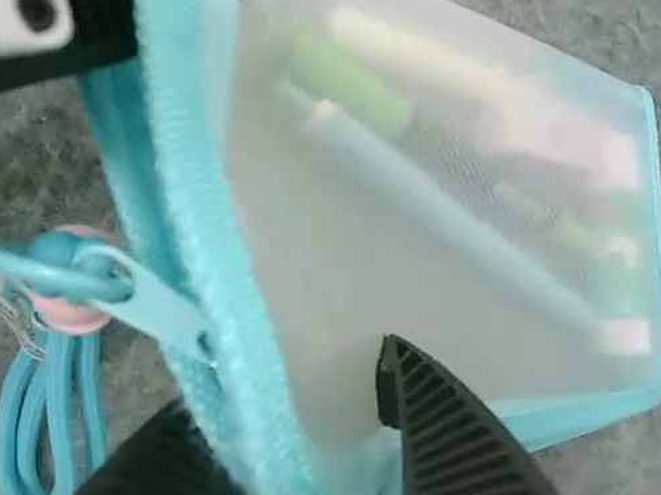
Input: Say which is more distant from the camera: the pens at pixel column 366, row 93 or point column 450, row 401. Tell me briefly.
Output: The pens at pixel column 366, row 93 is farther.
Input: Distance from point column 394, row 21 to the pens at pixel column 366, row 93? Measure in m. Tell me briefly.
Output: It's about 0.027 m.
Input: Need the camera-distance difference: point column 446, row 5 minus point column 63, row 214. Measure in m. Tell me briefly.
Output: It's 0.029 m farther away.
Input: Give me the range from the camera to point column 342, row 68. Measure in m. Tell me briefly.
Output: Roughly 0.198 m.
